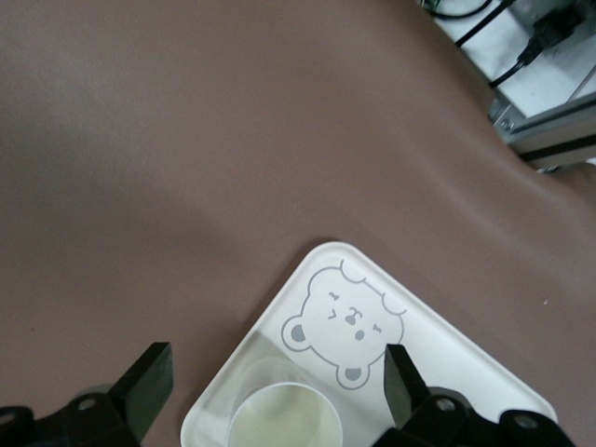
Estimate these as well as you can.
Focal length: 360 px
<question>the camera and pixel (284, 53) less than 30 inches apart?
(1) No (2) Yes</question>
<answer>2</answer>
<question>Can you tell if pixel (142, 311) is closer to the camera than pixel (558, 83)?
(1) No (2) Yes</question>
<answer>2</answer>
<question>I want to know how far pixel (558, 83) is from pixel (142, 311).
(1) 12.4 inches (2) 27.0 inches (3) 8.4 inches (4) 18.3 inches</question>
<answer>4</answer>
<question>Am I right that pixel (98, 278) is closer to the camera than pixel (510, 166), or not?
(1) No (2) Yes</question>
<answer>2</answer>
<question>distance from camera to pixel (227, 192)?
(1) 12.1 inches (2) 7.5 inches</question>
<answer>1</answer>
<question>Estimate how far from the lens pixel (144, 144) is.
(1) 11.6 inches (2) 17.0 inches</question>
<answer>1</answer>
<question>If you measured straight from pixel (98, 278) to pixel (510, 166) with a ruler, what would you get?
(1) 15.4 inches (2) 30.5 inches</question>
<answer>1</answer>
